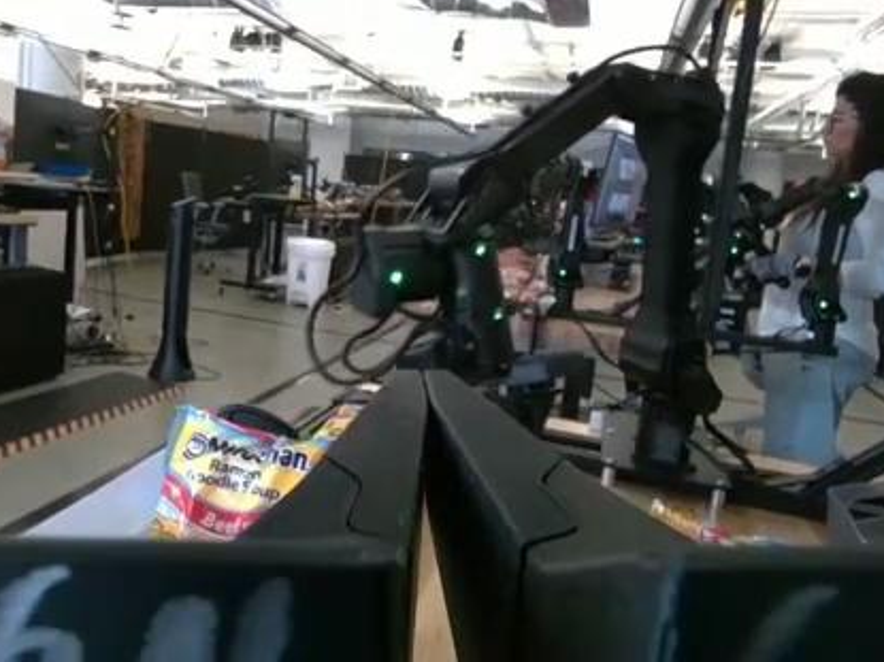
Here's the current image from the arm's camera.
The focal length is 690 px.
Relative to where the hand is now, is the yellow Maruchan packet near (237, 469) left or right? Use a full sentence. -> Compared with the jaws, the yellow Maruchan packet near (237, 469) is off to the left.
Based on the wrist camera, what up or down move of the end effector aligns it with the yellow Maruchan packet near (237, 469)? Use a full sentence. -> In the tool frame, the up-or-down offset from the tool line to the yellow Maruchan packet near (237, 469) is 215 mm down.
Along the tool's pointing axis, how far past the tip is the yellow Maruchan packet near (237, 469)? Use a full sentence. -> For the fingertips to be even with the yellow Maruchan packet near (237, 469), the arm must advance 291 mm.
